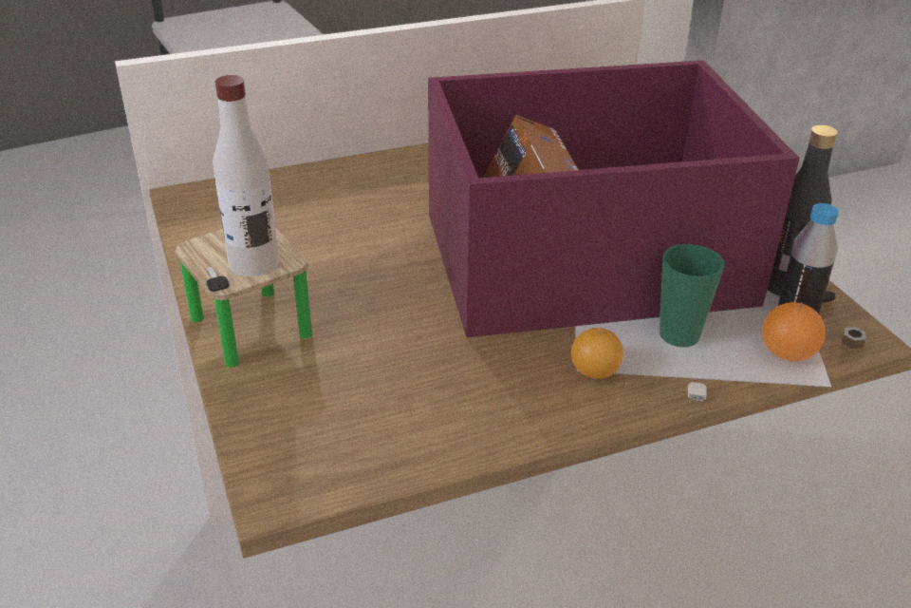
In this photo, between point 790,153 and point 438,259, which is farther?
point 438,259

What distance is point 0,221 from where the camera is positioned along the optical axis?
9.548 feet

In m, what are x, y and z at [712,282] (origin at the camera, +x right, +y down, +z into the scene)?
(0.304, -0.025, 1.150)

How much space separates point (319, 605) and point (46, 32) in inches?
87.55

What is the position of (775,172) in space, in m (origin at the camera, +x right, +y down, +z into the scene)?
(0.383, -0.157, 1.161)

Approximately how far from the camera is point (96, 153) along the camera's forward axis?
128.55 inches

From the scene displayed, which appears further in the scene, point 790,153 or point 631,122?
point 631,122

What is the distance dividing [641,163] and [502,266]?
0.40 m

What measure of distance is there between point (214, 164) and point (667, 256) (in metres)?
0.55

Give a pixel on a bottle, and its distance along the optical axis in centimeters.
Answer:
(243,185), 106.7 centimeters

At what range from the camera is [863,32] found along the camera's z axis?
2886 millimetres

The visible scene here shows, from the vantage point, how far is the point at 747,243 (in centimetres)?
121.7

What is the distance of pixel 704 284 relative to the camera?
1147 mm

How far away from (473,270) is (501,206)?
0.09 meters

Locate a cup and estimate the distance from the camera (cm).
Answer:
(687, 292), 115.5 cm

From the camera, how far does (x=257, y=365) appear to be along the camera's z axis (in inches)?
46.45

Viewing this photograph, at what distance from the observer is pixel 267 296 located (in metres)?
1.29

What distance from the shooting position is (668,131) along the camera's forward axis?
4.712 feet

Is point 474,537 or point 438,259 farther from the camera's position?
point 474,537
